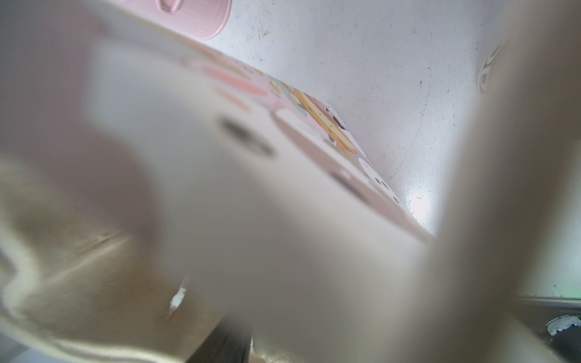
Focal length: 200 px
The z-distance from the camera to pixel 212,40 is 26.0 cm.
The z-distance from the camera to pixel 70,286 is 6.7 cm.
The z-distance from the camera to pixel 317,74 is 24.1 cm.
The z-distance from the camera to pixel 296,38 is 23.5 cm.
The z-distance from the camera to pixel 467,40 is 19.8 cm.
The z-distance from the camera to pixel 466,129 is 22.0 cm.
